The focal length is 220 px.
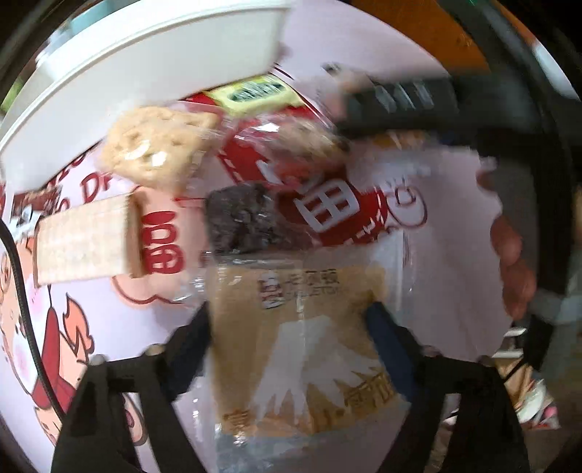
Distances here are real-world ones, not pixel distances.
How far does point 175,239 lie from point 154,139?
0.07m

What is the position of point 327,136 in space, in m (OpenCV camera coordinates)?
(0.022, -0.064, 0.118)

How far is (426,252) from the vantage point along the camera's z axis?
0.493ft

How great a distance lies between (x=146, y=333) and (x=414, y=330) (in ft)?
0.59

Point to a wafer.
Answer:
(84, 239)

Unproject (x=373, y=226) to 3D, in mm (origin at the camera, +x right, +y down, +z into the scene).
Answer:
(58, -14, 147)

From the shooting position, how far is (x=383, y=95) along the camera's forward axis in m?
0.07

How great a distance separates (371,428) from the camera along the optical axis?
113mm

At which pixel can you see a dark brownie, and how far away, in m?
(239, 218), 0.116 m

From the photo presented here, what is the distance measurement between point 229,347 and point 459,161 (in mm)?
282

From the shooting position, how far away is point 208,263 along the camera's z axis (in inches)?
4.96

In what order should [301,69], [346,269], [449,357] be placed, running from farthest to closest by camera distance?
[301,69]
[449,357]
[346,269]

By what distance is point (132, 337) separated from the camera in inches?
4.22

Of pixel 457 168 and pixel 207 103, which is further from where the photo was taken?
pixel 457 168

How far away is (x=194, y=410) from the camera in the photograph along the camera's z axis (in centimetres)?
10.3

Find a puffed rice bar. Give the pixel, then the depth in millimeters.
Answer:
[152,149], 110 millimeters

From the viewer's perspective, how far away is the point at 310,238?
138mm

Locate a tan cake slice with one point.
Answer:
(320, 364)

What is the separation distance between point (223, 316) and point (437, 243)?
16.6 cm

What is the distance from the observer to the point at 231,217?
0.12 meters

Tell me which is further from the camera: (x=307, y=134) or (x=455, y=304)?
(x=455, y=304)
